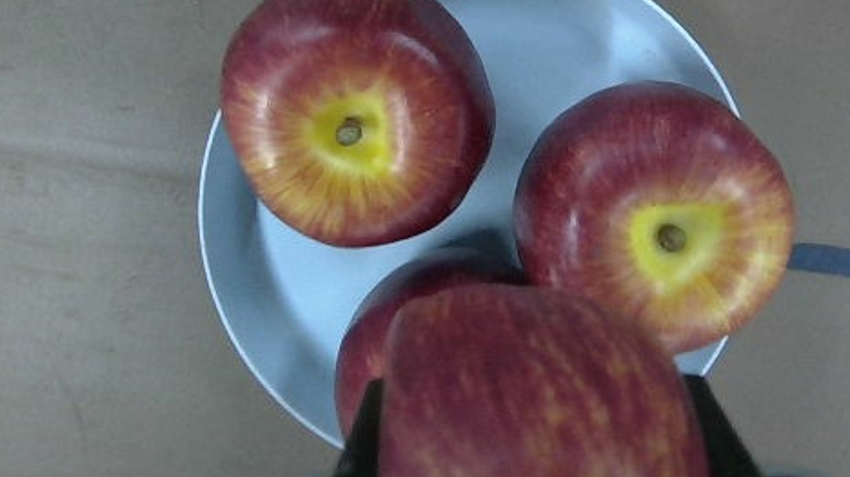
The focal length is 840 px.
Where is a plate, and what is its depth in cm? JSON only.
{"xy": [558, 28], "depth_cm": 27.5}
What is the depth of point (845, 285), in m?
0.29
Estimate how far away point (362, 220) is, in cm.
22.3
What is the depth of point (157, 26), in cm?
28.7
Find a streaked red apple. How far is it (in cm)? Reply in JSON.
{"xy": [542, 432], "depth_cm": 11.1}
